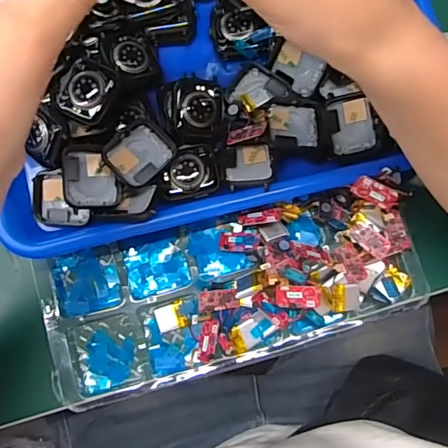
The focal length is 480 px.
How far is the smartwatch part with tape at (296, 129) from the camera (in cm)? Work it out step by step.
Edges: (268, 126), (317, 126)
Actual span ≈ 3.3 cm
Span in pixels = 317 - 268 = 49 px
Depth = focal length * actual span / span in pixels = 480 * 3.3 / 49 = 32.3 cm
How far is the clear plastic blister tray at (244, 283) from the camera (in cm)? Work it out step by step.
Edges: (49, 338), (414, 248)
Actual span ≈ 25.7 cm
Span in pixels = sqrt((414 - 49)^2 + (338 - 248)^2) = 376 px
Depth = focal length * actual span / span in pixels = 480 * 25.7 / 376 = 32.8 cm
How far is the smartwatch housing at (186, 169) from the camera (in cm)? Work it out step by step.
Edges: (161, 176), (220, 176)
Actual span ≈ 4.0 cm
Span in pixels = 220 - 161 = 59 px
Depth = focal length * actual span / span in pixels = 480 * 4.0 / 59 = 32.5 cm
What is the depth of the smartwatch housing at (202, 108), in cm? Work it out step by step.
Edges: (195, 76), (195, 139)
Actual span ≈ 4.3 cm
Span in pixels = 139 - 76 = 63 px
Depth = focal length * actual span / span in pixels = 480 * 4.3 / 63 = 32.8 cm
